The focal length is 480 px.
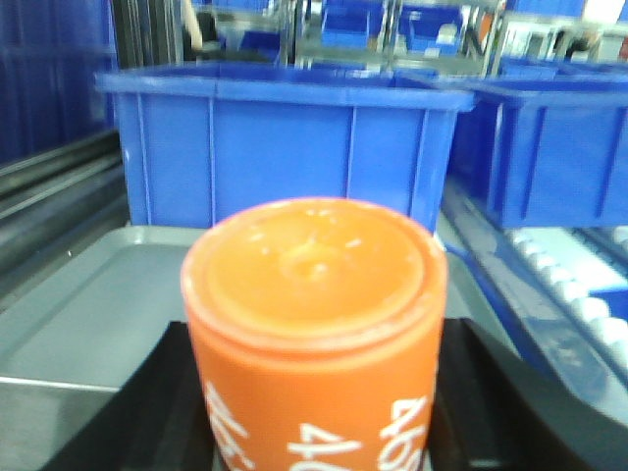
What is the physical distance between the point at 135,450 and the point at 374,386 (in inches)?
1.42

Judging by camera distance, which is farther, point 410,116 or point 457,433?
point 410,116

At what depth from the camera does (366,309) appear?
0.236 ft

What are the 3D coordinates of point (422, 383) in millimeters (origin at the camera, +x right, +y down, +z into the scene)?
(16, 24, 72)

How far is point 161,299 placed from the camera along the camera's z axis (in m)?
0.404

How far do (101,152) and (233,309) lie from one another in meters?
0.824

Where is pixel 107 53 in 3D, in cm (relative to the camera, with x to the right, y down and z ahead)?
(-41.7, -33.5, 98.5)

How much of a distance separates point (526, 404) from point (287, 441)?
0.036m

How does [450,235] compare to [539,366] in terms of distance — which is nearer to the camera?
[539,366]

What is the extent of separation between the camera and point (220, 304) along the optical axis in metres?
0.073

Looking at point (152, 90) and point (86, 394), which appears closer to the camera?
point (86, 394)

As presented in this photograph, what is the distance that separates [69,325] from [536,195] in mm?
537

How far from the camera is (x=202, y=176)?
49.7 centimetres

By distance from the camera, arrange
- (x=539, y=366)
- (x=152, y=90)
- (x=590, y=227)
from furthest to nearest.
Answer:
(x=590, y=227) > (x=152, y=90) > (x=539, y=366)

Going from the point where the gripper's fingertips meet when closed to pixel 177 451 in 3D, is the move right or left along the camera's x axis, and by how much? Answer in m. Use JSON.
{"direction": "left", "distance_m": 0.020}

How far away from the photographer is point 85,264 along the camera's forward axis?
0.439 metres

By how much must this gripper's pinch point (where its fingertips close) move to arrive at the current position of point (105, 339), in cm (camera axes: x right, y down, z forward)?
(-15.0, 5.6, 23.1)

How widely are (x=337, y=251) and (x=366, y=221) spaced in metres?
0.012

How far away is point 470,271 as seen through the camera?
0.457 metres

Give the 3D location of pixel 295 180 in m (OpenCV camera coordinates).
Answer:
(-0.019, -0.040, 0.497)

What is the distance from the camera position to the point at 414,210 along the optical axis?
0.499 meters

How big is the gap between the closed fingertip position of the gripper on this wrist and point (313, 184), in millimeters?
384

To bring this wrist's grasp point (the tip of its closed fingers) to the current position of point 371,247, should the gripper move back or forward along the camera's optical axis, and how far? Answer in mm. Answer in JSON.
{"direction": "back", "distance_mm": 34}

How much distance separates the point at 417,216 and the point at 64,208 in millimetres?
384

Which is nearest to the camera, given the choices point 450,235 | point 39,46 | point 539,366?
point 539,366

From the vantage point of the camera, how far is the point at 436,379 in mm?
88

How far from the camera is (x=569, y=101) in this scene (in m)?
0.557
